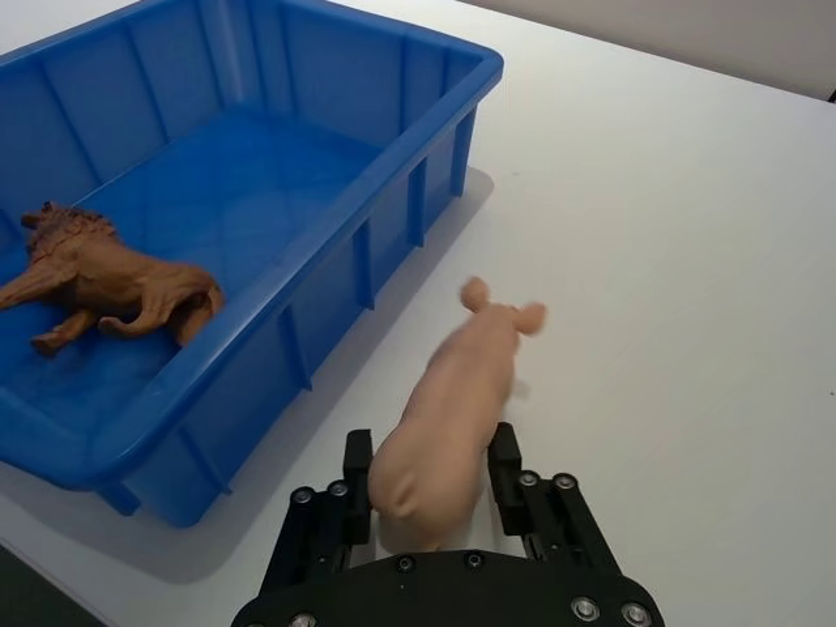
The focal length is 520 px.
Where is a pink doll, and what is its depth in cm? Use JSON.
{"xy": [451, 392], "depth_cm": 16.3}
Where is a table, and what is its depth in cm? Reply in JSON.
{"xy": [679, 261], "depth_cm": 26.3}
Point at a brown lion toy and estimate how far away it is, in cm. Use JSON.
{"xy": [112, 281], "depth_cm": 19.4}
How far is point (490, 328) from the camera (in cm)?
18.3
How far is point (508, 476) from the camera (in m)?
0.15
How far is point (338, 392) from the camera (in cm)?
20.2
